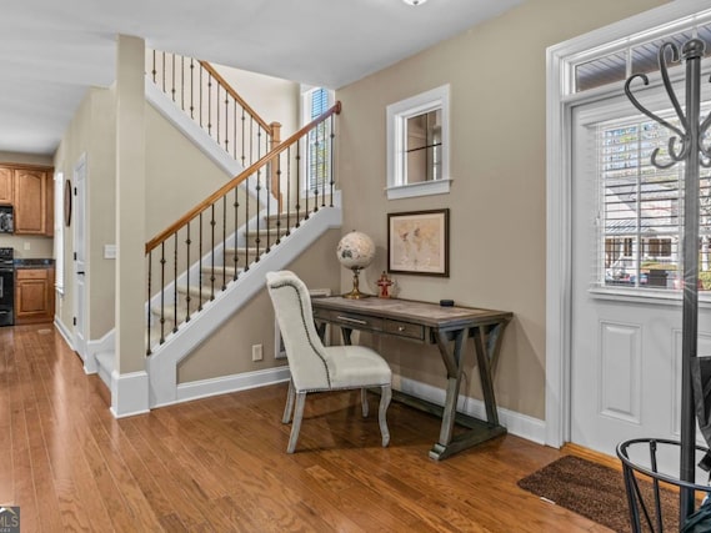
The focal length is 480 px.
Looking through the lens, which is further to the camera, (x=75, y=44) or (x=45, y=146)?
(x=45, y=146)

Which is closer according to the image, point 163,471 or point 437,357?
point 163,471

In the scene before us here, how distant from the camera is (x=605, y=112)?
8.81 feet

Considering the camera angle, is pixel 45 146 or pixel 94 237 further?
pixel 45 146

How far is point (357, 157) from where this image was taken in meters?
4.29

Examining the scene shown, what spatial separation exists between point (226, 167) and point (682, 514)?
481 centimetres

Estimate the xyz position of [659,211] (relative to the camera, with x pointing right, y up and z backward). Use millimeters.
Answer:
(1552, 281, -2530)

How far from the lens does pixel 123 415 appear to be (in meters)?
3.34

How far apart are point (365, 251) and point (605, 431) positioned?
6.51 feet

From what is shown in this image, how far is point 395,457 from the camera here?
2.75 m

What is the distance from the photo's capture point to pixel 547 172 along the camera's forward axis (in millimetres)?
2856

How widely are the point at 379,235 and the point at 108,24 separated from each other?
2.46m

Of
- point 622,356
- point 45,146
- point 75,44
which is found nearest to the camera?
point 622,356

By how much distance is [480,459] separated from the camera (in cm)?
273

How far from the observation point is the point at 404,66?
3802 millimetres

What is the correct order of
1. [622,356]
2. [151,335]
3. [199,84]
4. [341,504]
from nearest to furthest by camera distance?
[341,504] < [622,356] < [151,335] < [199,84]

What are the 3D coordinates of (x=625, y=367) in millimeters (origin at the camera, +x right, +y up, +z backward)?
(1442, -542, -2640)

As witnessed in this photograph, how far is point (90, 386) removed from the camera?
409 cm

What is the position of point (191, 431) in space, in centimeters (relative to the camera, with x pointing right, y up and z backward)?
(-106, -106, -309)

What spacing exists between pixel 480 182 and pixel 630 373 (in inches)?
56.6

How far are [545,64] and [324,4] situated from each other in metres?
1.36

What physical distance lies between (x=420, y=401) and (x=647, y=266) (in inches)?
68.1

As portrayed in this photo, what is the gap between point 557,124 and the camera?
2811 millimetres
